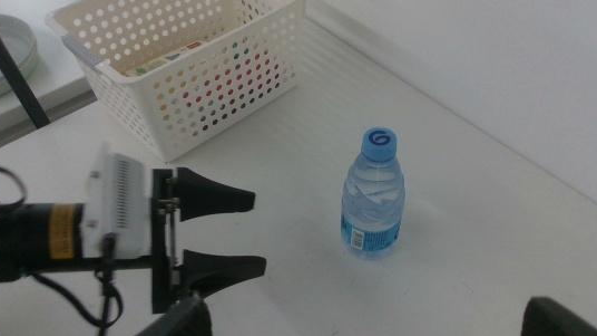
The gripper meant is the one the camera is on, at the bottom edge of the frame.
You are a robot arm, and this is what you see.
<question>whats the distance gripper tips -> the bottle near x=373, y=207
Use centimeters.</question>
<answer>37.4cm</answer>
